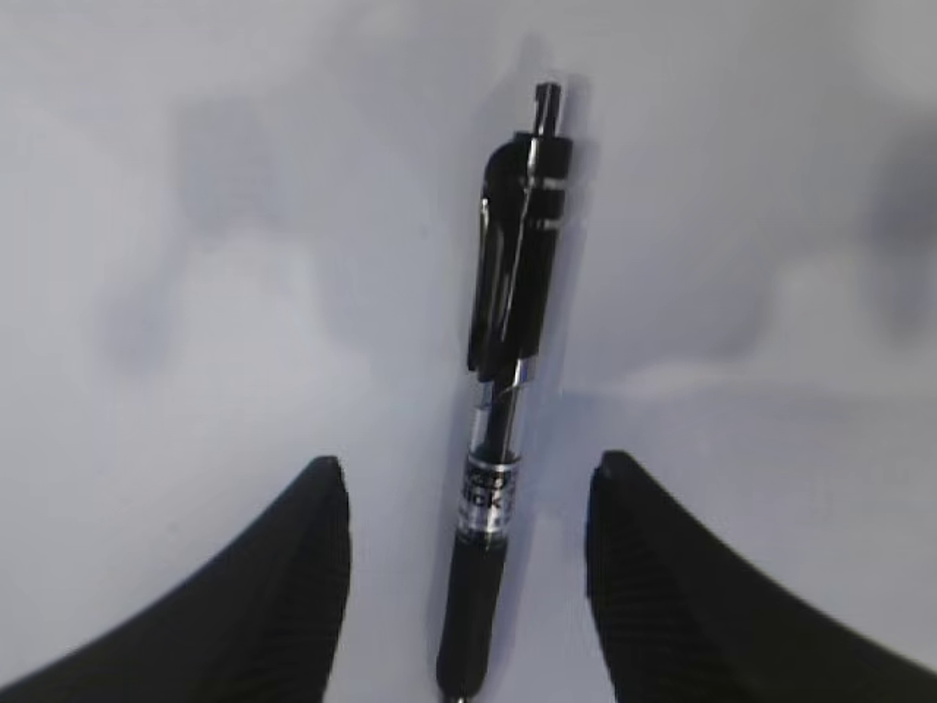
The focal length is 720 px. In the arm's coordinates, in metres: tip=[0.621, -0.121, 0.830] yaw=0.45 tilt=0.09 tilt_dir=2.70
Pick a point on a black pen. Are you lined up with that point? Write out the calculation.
Black pen: at (505, 380)
Going straight down, the gripper lands at: (469, 398)
Offset right in the picture ~ 0.007 m
Offset up in the picture ~ 0.005 m
Picture right, in the arm's axes = (cos(yaw), sin(yaw)) = (cos(0.45), sin(0.45)) = (0.900, 0.435)
Picture up, in the arm's axes = (-sin(yaw), cos(yaw)) = (-0.435, 0.900)
Move = offset right * picture right + offset up * picture up = 0.007 * (0.900, 0.435) + 0.005 * (-0.435, 0.900) = (0.004, 0.008) m
New position = tip + move = (0.621, -0.121) + (0.004, 0.008) = (0.625, -0.113) m
Distance to move = sqrt(0.004**2 + 0.008**2) = 0.009 m
Lined up (within 0.02 m)? 0.009 < 0.02, so yes
